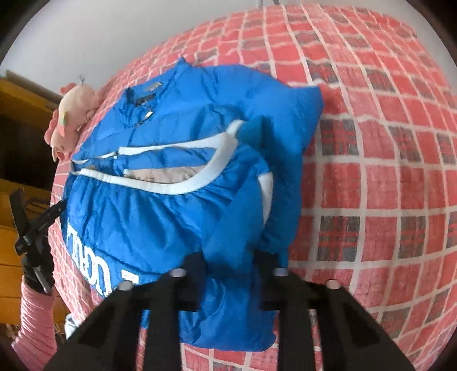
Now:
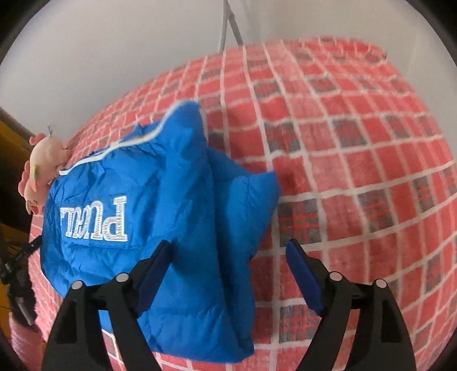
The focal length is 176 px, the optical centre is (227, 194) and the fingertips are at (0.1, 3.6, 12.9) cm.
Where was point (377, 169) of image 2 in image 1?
[405, 113]
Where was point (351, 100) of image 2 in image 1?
[383, 59]
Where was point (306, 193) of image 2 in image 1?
[344, 113]
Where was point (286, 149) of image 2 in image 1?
[326, 80]
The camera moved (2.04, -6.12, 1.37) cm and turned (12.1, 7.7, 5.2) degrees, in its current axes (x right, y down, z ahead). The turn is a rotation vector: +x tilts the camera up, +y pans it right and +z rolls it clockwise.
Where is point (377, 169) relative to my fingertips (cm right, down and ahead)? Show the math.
Match in image 1: (405, 113)
Lens distortion: too large to triangulate
Depth ≈ 14.2 cm
Right of the camera ≈ 16.8 cm
Down from the camera ≈ -2.8 cm
From the fingertips = (right, down, depth) - fingertips = (16.8, -2.8, 14.2) - (0.1, 3.6, 12.9) = (16.7, -6.4, 1.3) cm
Is that point where the fingertips would close? no
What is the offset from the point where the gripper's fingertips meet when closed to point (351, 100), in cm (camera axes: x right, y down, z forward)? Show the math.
Match in image 1: (383, 59)
Lens distortion: too large to triangulate
Depth ≈ 17.9 cm
Right of the camera ≈ 17.9 cm
Down from the camera ≈ -13.5 cm
From the fingertips = (right, down, depth) - fingertips = (17.9, -13.5, 17.9) - (0.1, 3.6, 12.9) = (17.8, -17.1, 5.0) cm
Is that point where the fingertips would close? no
